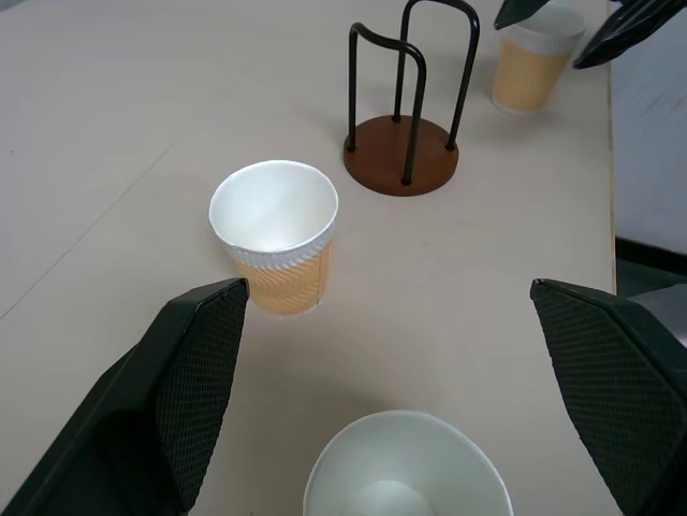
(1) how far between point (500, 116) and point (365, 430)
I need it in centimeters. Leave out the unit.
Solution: 36.5
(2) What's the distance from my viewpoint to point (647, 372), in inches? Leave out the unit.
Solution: 2.5
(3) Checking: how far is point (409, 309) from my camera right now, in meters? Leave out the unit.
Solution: 0.301
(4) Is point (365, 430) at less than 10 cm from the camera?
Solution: nope
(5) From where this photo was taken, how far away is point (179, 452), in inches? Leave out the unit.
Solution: 2.6
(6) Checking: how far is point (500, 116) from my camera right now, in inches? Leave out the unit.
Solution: 16.7
